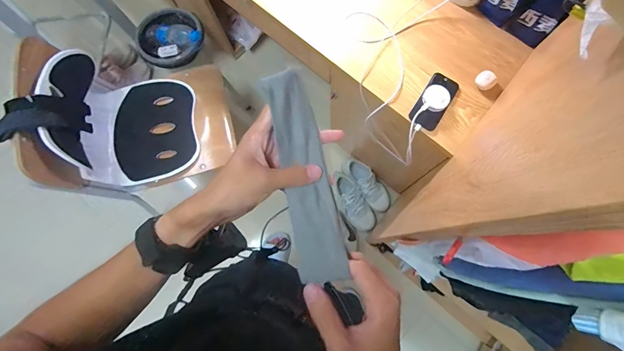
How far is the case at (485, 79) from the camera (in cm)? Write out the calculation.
Opposite edges: (474, 80), (497, 80)
Real size ≈ 5.6 cm
Size in the image = 497 - 474 = 23 px
Focal length ≈ 340 px
Distance from the camera = focal length · real size / size in the image = 340 · 5.6 / 23 = 82.8 cm
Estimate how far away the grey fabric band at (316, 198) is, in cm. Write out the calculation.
Opposite edges: (290, 68), (345, 325)
Real size ≈ 27.1 cm
Size in the image = √((345 - 290)² + (325 - 68)²) = 263 px
Distance from the camera = focal length · real size / size in the image = 340 · 27.1 / 263 = 35.0 cm
